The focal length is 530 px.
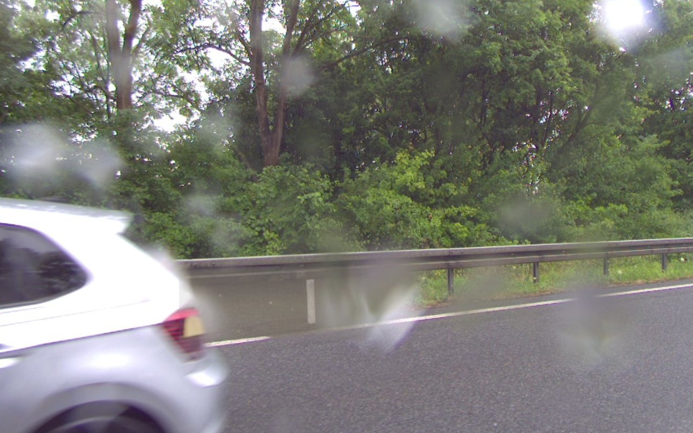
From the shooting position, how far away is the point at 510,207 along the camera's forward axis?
45.3 ft

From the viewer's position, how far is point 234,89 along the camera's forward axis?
13.3 m

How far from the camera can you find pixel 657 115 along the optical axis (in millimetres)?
21568

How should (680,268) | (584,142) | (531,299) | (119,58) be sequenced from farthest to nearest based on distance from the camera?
1. (584,142)
2. (680,268)
3. (119,58)
4. (531,299)

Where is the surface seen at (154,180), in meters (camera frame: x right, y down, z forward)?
(-3.51, -0.64, 9.56)

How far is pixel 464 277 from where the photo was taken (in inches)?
379

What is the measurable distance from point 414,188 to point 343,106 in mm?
4181

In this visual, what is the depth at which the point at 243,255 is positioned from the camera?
2.67 meters

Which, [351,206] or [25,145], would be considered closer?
[25,145]

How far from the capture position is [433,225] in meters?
12.2

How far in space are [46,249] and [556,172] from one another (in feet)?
50.1

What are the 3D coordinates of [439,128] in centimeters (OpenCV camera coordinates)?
(230, -210, 1301)

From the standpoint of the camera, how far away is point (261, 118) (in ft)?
41.9

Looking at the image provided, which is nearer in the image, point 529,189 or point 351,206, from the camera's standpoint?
point 351,206

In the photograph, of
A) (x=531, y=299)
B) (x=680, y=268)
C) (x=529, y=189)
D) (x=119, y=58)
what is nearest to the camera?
(x=531, y=299)

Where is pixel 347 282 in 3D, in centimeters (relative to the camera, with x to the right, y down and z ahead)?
(1, 114, 956)

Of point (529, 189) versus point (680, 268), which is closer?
point (680, 268)

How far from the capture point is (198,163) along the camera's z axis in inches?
406

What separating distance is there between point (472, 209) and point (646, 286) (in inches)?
160

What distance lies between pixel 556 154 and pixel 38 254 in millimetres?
15534

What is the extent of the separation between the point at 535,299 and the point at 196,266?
571cm

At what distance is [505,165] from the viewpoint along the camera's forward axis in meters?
12.7

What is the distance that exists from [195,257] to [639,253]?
41.6ft
